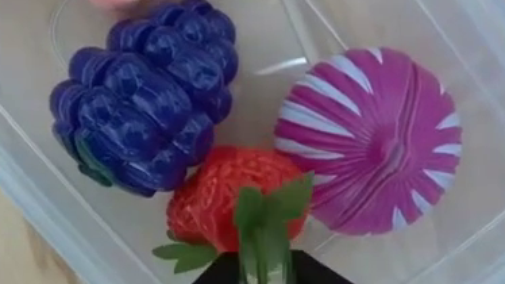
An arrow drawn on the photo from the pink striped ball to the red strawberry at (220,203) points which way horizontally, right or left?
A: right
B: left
B: left
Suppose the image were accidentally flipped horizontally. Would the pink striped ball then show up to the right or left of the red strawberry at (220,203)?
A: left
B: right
A: left
